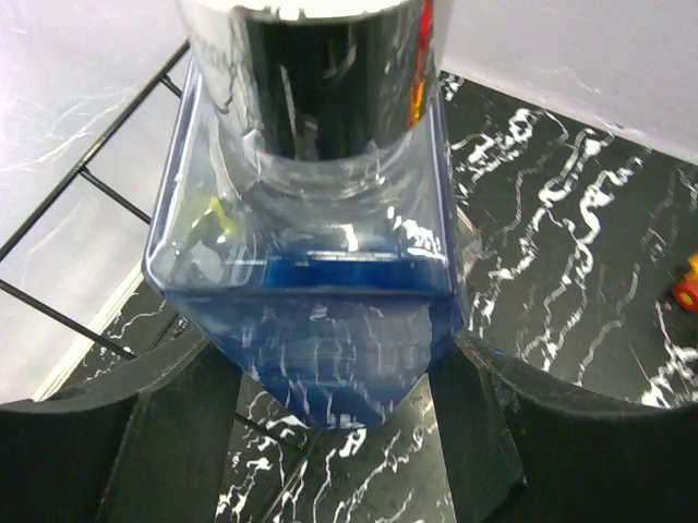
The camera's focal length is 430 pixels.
Input: Give me the depth of the point at 598,389. [mm] No need to be exact.
Output: 370
Input: Identify the one closer to the camera: the point at 639,44 or the point at 605,400.
Output: point at 605,400
Input: What is the direct line distance between the point at 598,389 and the point at 639,44, in mm? No need to be exact.
Output: 310
Input: Is the point at 233,149 nearer the camera than the point at 686,126, or is it the reverse?
Output: point at 233,149
